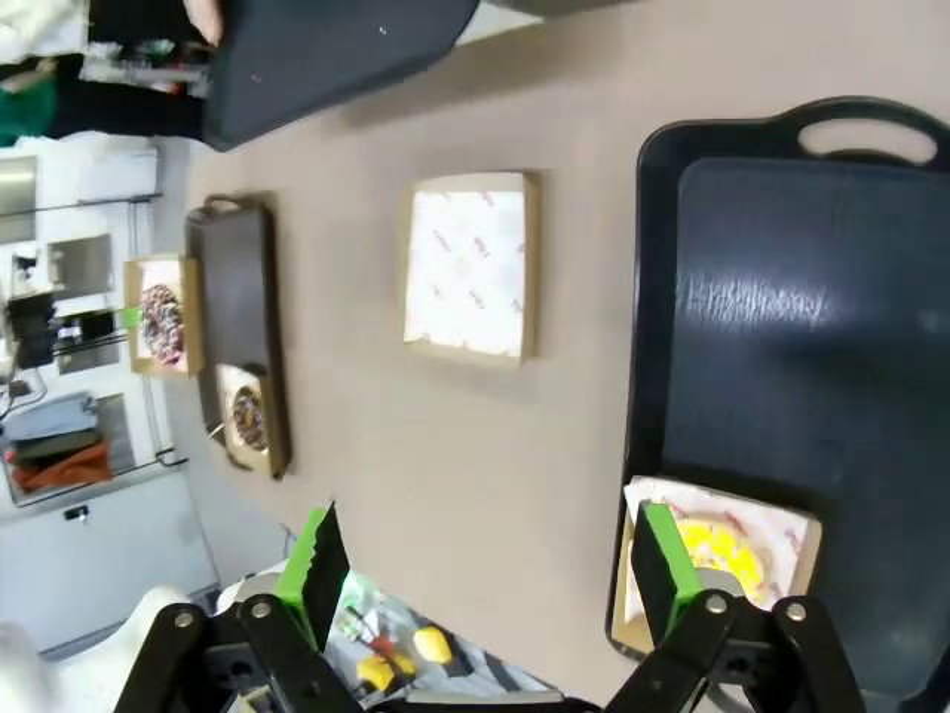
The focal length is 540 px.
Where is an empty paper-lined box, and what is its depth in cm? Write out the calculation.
Position in the image: (468, 266)
Endpoints: (472, 174), (472, 357)
Apparent span = 357 − 174 = 183 px
Physical span ≈ 15.0 cm
Depth = focal length × physical span / apparent span = 540 × 15.0 / 183 = 44.3 cm
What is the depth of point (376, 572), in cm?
63.3
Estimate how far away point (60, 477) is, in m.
2.892
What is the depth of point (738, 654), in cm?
8.9
